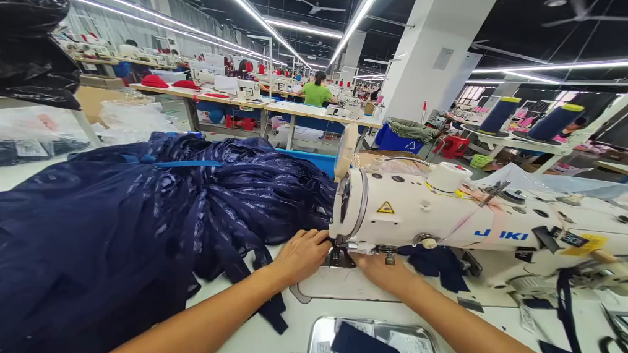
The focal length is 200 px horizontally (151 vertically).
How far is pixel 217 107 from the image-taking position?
191.1 centimetres

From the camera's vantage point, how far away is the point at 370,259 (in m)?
0.321

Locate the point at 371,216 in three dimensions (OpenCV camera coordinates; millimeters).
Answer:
(65, 59, 214)

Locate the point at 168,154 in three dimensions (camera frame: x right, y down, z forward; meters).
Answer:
(-0.280, -0.057, 0.410)

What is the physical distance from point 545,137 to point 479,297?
533 mm

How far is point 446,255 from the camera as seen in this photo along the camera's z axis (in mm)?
394

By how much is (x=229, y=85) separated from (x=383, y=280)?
213.8cm

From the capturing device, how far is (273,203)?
0.367 metres

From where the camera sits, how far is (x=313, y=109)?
1913 mm

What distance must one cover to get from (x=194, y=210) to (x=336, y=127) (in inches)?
81.85

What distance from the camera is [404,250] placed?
1.268ft

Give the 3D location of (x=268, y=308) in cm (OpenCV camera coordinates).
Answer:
(-6.1, 24.3, 28.7)

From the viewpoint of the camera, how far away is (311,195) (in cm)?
45.6

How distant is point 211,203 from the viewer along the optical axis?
34.2cm

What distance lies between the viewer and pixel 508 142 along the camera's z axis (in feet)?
1.580

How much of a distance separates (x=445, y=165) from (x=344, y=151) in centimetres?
13.1

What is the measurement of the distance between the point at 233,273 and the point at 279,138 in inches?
104.49

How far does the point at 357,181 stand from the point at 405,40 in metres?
3.082
